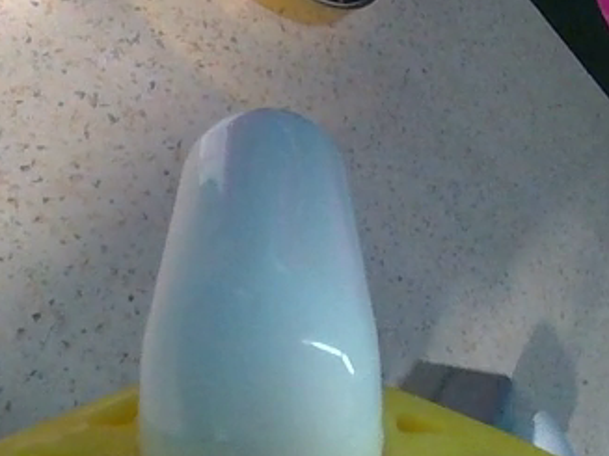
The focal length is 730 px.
Between point (62, 261) and point (470, 110), the one more in the foreground is point (62, 261).
The distance between the camera and point (198, 237) comes out to 7.2 cm.
A straight line from point (470, 110) to point (133, 54) would be 25.9 cm long.
Point (576, 330) is at a depth of 51.3 cm.
